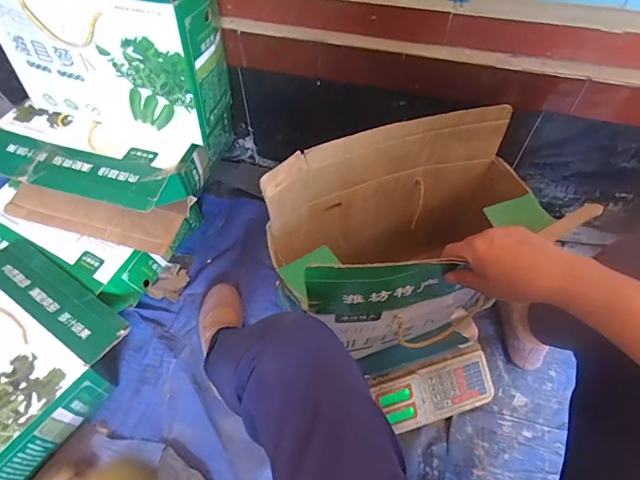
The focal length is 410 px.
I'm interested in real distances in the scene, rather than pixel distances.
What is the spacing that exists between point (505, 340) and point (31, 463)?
84.1cm

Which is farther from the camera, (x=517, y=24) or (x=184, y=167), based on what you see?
(x=184, y=167)

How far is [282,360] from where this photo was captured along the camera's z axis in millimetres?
361

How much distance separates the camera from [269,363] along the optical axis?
363mm

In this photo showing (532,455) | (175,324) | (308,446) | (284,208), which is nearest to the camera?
(308,446)

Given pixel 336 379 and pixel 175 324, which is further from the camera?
pixel 175 324

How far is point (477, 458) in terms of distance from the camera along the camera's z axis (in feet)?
2.288

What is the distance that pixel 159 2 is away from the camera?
1.752 feet

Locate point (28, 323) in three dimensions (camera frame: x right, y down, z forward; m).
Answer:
(-0.494, 0.142, 0.692)

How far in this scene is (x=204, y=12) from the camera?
0.606 m

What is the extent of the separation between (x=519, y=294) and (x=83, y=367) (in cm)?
64.4

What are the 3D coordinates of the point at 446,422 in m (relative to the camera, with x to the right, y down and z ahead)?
(0.225, 0.325, 0.726)

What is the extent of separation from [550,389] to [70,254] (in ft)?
3.119

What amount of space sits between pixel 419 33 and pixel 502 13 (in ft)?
0.412

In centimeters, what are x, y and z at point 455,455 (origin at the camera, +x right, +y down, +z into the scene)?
(23.1, 36.8, 69.8)

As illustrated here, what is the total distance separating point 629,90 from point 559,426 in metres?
0.576

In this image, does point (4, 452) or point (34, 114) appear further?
point (34, 114)

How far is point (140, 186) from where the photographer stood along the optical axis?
69.6 cm

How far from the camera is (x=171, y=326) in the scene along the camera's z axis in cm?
82.4

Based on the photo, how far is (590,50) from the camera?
0.631m

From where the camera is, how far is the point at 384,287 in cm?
44.3

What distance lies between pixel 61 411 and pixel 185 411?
194 mm

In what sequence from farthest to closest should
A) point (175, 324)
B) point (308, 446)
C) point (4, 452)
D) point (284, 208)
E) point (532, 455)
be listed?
point (175, 324) > point (532, 455) > point (4, 452) > point (284, 208) > point (308, 446)
